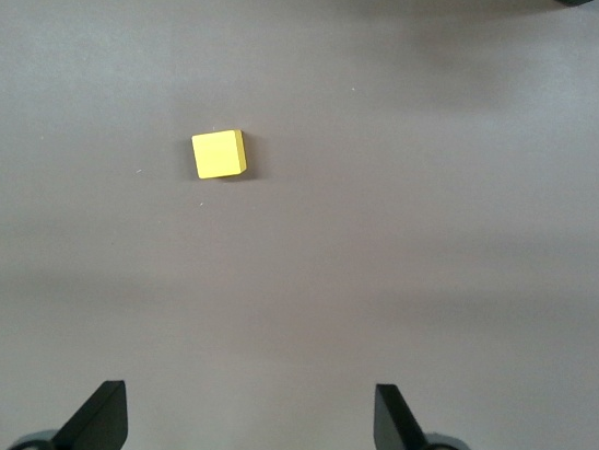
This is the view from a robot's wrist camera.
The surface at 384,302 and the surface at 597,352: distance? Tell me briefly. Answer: The distance separating the surface at 384,302 and the surface at 597,352 is roughly 0.290 m.
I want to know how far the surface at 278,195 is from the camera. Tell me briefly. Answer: From the viewpoint of this photo, the surface at 278,195 is 0.536 m away.
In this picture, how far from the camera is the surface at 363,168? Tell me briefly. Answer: From the viewpoint of this photo, the surface at 363,168 is 0.525 m away.
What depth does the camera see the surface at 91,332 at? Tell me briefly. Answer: The range from the camera to the surface at 91,332 is 0.589 m.
